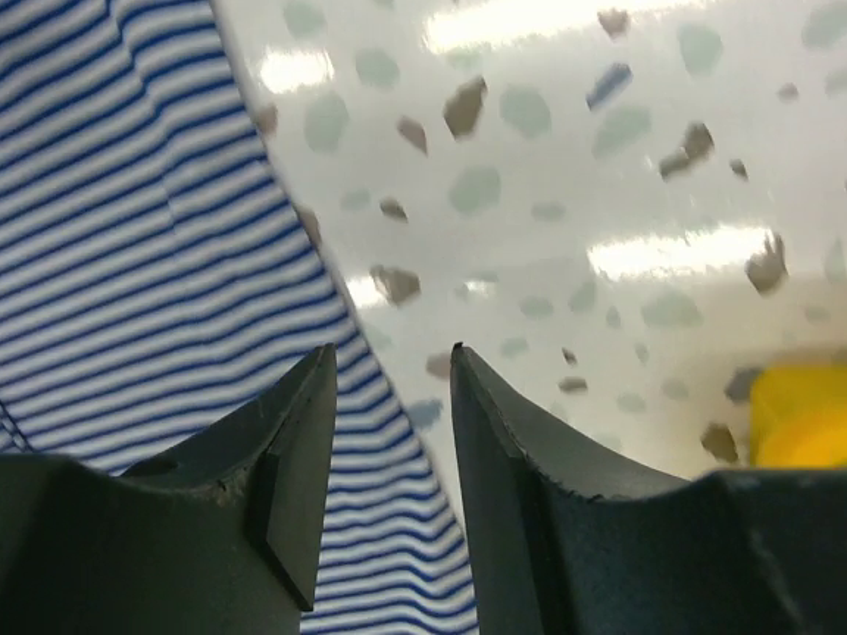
The sideways correction needed to align the end effector with the striped cloth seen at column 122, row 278 is 12 cm left.
The photo places the striped cloth at a depth of 24 cm.
